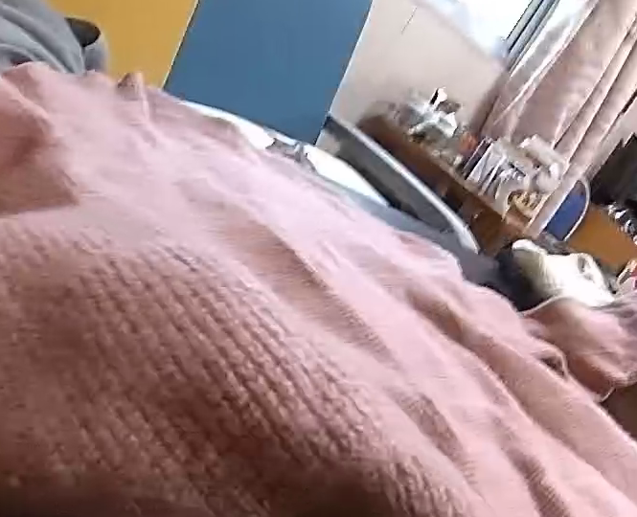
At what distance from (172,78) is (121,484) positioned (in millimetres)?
1022

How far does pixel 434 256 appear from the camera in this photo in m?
0.52

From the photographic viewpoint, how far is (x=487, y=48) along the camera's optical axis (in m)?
1.87

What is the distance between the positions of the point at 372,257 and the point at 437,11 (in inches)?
60.40

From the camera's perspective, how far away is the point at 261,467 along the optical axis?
9.5 centimetres

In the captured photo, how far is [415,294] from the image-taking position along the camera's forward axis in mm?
388

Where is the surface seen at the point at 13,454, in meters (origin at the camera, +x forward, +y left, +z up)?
(0.090, 0.053, -0.033)

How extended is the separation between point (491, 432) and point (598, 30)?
74.99 inches

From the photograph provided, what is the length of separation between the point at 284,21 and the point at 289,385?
1.13 meters

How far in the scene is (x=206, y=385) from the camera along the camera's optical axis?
0.10m

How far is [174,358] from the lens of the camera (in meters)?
0.10

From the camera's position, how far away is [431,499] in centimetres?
9.6

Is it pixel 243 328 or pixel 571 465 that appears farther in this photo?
pixel 571 465

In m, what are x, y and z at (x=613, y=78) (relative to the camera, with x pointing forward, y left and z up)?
(1.793, -1.017, 0.669)

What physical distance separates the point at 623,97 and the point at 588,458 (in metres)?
1.94

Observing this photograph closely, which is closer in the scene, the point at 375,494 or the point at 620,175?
the point at 375,494

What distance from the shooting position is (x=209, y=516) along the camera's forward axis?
0.09 m

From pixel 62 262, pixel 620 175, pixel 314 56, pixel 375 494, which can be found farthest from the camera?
pixel 620 175

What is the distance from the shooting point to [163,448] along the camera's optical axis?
0.09 meters

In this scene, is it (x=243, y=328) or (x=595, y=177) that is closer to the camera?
(x=243, y=328)

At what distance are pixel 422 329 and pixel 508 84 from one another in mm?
1805

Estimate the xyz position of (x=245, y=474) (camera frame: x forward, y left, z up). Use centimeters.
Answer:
(9.5, 1.2, -3.6)

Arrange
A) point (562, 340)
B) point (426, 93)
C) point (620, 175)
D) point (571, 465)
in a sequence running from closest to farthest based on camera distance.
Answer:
point (571, 465) < point (562, 340) < point (426, 93) < point (620, 175)
